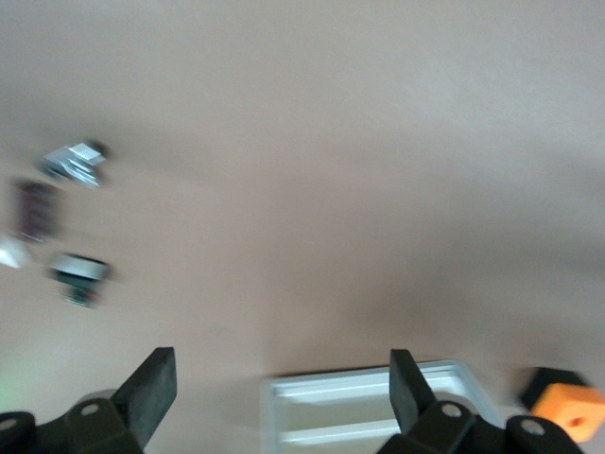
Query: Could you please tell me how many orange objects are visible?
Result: One orange object.
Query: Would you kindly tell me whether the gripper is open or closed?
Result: The gripper is open, with its fingers spread apart.
Query: Guess how far the point at [18, 251] is from the lens. Report lengths in cm. A rough figure will do.
Result: 41
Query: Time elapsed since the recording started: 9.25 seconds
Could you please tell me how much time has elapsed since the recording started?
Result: 9.25 seconds have elapsed since the recording started.
Query: Is the point at [87, 340] or is the point at [116, 130] the farther one from the camera?
Result: point at [87, 340]
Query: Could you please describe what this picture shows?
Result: A blurry view of a pale surface with a few small objects on the left, a white tray-like item at the bottom, an orange and black object at the lower right, and black gripper fingers along the bottom edge.
Query: Which is farther away in this picture, the point at [50, 105] or the point at pixel [369, 411]?
Result: point at pixel [369, 411]
Query: Give the depth of the point at [573, 205] relative to the camera. Report lengths in cm. A rough figure will do.
Result: 45
